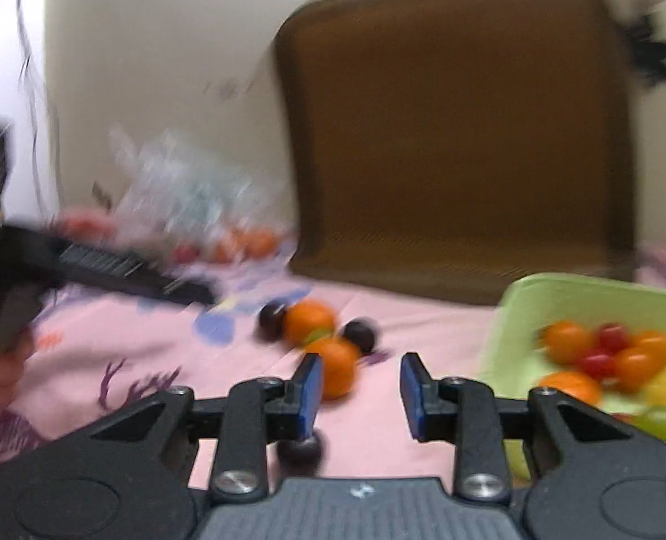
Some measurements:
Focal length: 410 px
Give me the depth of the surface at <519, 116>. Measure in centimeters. 35.2 centimeters
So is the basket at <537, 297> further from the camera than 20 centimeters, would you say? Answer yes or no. yes
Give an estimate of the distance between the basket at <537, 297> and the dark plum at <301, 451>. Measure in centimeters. 19.5 centimeters
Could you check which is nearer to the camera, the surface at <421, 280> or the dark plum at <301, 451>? the dark plum at <301, 451>
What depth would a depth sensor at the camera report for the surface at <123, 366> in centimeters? 28.7 centimeters
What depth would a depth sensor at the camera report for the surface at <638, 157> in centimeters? 32.2 centimeters
